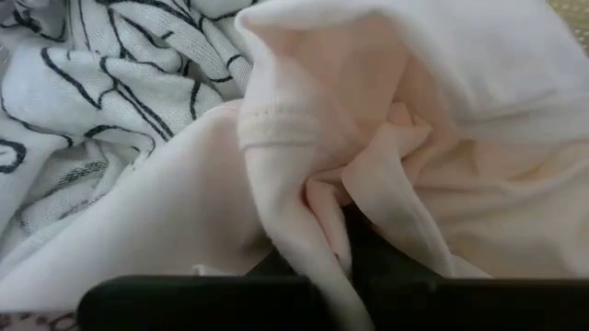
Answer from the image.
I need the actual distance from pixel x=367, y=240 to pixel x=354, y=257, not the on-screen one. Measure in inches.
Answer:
Around 0.3 in, point to point.
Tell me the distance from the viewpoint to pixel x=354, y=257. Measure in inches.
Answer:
Close to 2.8 in.
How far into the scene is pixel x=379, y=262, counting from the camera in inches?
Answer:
2.5 in, roughly.
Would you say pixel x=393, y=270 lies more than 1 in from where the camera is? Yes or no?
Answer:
yes
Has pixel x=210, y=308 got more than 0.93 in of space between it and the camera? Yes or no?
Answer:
yes
